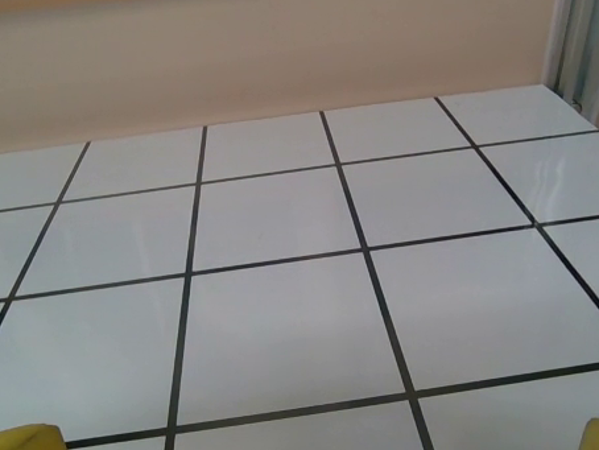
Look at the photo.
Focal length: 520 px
How much is the distance from the spot at pixel (378, 413) to the spot at pixel (388, 326) in centimeters? Number only.
4.9

what depth is the spot at pixel (492, 15) at
Measure in centimeters. Number only.
46.3

At what distance from the camera does the spot at pixel (250, 434) appear in centimeters? Number only.
20.4

Please tell me the depth of the spot at pixel (129, 297) as seen from the camera. Measure in centimeters. Number only.
28.0

What's the depth of the spot at pixel (20, 267) in this frame in centimeters? Number only.
31.3

Which is nearer to us in this shot, the spot at pixel (378, 413) or the spot at pixel (388, 326)?
spot at pixel (378, 413)

Give an estimate of the distance between the spot at pixel (20, 267) and the spot at pixel (129, 297). Measure in centimeters. Number only.
8.4

